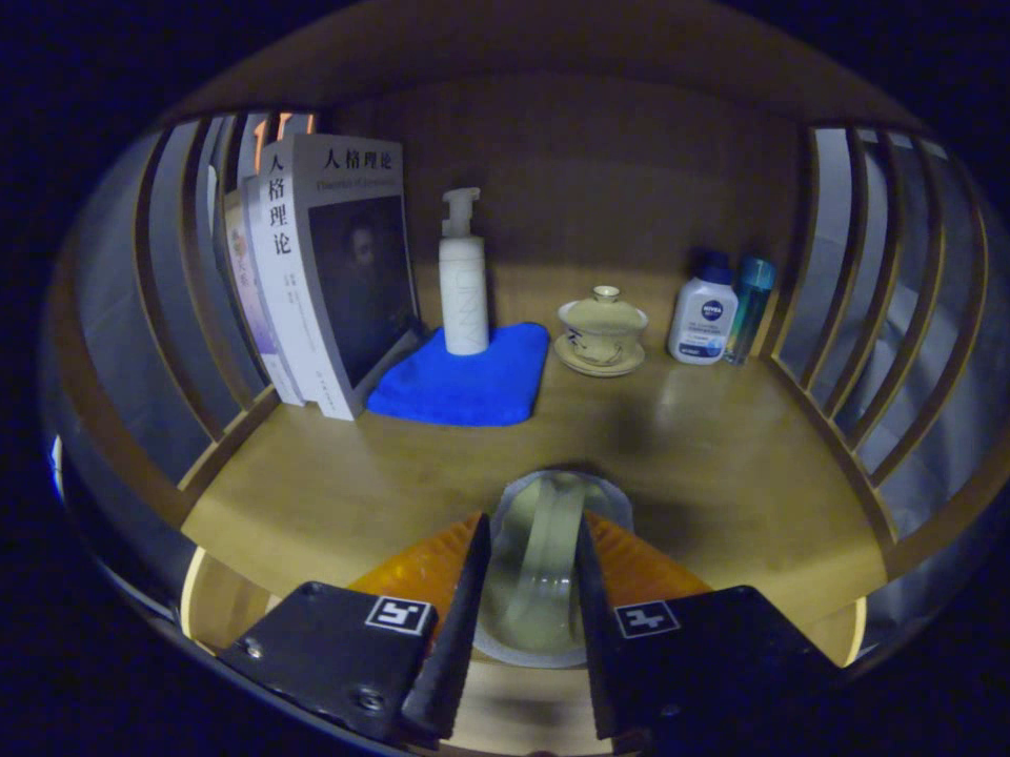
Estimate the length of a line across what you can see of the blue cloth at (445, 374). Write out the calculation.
Actual size: about 13.4 cm
Opposite edges: (385, 374), (541, 374)
Size in pixels = 541 - 385 = 156 px
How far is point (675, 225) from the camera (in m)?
0.287
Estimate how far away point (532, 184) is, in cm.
27.5
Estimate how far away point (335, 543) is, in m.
0.152
